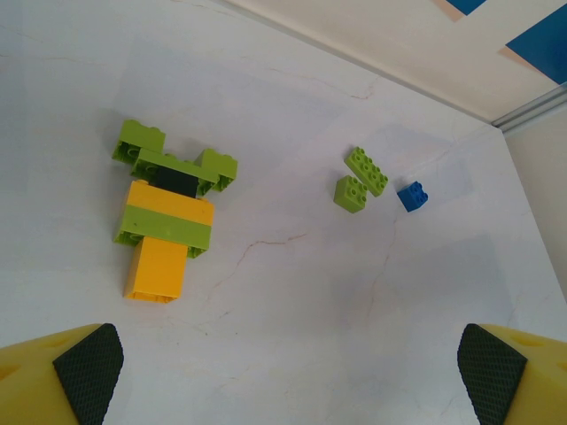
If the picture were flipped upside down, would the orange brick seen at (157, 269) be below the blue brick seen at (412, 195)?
no
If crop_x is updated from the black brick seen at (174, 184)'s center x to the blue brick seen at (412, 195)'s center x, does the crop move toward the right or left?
right
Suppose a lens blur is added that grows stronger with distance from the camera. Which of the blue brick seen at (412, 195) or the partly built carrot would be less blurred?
the partly built carrot
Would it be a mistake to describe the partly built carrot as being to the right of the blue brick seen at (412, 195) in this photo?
yes
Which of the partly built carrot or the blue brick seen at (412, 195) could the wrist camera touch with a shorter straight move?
the partly built carrot
